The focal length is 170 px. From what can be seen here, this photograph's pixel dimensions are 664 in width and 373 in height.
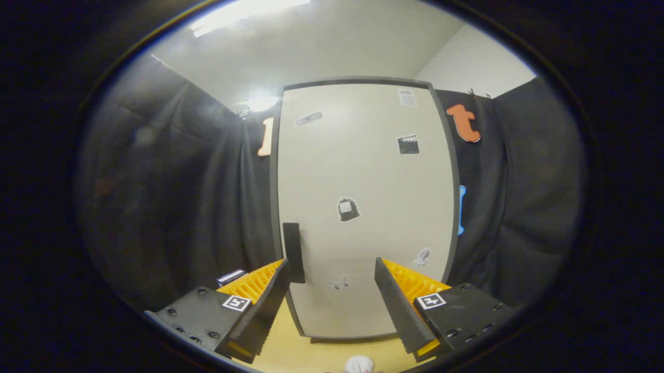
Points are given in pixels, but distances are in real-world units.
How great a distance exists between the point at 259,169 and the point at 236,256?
0.638 m

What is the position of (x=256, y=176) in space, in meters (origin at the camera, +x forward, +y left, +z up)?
(0.969, 0.493, 0.120)

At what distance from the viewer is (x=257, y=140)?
0.996m

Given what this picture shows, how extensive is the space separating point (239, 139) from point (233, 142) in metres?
0.067

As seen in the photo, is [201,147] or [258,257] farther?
[258,257]

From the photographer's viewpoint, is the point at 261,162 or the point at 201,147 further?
the point at 261,162

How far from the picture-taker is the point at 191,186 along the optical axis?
590mm

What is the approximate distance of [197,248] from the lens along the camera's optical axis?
57.9cm

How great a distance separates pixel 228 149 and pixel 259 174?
0.920ft

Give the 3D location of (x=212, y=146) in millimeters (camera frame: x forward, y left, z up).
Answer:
(729, 685, 300)

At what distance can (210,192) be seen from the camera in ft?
2.391

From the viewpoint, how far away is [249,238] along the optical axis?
3.044 feet

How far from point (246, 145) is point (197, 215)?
61.6 centimetres

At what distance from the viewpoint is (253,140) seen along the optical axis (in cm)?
99.7

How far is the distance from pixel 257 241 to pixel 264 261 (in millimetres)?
156

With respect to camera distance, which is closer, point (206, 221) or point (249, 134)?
point (206, 221)

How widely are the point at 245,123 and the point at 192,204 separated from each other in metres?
0.775

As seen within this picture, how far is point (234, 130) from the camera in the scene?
90.6cm

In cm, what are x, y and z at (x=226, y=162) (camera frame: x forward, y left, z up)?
(86.0, 65.9, 21.0)

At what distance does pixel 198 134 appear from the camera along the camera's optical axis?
592mm

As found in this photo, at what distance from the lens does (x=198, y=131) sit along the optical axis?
0.588 meters
